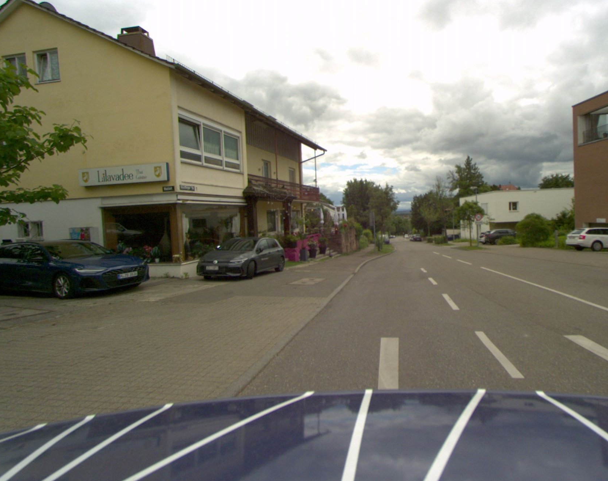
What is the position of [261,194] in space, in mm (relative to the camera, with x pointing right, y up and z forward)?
(-1783, 2175, 16147)

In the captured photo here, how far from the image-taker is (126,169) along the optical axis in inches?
492

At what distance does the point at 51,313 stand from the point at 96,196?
6045mm

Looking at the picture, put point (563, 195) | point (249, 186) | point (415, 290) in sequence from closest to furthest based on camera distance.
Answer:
point (415, 290) → point (249, 186) → point (563, 195)

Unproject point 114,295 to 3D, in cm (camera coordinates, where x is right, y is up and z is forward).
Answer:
(-498, -146, 1046)

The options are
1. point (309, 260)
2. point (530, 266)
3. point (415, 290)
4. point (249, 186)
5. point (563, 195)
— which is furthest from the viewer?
point (563, 195)

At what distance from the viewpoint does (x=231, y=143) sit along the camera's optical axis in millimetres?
15682

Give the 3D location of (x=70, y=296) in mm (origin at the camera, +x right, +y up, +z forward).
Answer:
(-5336, -1289, 9301)

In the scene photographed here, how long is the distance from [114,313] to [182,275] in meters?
4.32

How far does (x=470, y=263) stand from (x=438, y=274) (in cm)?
527

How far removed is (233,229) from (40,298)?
956cm

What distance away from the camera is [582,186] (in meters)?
22.5

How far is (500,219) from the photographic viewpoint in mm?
44600

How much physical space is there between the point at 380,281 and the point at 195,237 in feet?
33.0

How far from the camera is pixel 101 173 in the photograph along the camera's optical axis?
1288cm

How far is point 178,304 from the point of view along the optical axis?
29.1 feet

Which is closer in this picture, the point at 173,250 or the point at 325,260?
the point at 173,250

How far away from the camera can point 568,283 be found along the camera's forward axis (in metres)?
8.45

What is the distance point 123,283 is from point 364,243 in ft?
119

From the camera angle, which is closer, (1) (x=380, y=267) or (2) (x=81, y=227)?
(2) (x=81, y=227)

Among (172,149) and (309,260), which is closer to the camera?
(172,149)

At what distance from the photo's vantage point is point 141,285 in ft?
33.7

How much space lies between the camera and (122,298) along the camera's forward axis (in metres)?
10.2
